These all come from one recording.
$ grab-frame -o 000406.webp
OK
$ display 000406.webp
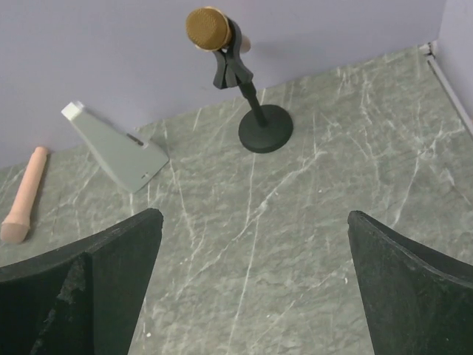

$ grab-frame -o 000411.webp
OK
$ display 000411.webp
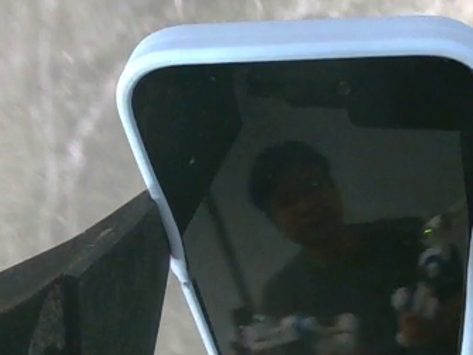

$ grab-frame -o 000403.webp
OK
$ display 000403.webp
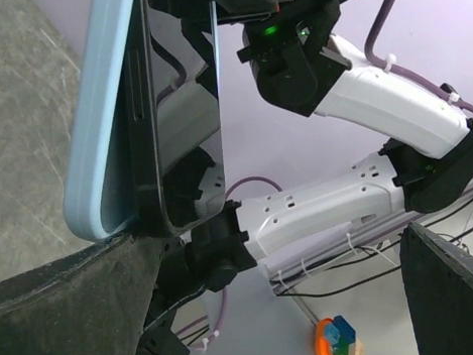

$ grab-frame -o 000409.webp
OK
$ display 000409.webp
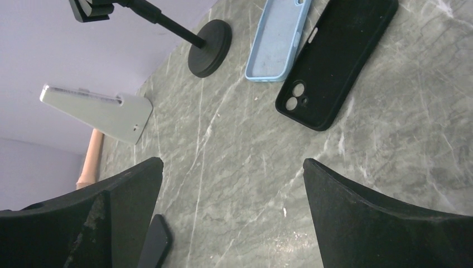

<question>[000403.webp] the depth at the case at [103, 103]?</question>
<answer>0.123 metres.</answer>
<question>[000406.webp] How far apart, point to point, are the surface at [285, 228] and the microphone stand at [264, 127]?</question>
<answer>About 0.207 metres apart.</answer>
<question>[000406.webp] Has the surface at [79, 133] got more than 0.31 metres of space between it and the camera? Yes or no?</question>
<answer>yes</answer>
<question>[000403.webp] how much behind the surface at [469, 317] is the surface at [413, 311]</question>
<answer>Around 0.040 metres, I think.</answer>
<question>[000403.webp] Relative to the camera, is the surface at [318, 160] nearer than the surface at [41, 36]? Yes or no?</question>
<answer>no</answer>
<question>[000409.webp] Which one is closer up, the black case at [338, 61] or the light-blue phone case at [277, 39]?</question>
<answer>Pretty sure it's the black case.</answer>
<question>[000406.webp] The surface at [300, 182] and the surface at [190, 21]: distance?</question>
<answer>roughly 0.319 metres</answer>
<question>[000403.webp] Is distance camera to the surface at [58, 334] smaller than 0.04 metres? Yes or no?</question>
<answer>no</answer>
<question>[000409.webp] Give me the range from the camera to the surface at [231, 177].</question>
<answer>The camera is 0.328 metres from the surface at [231, 177].</answer>
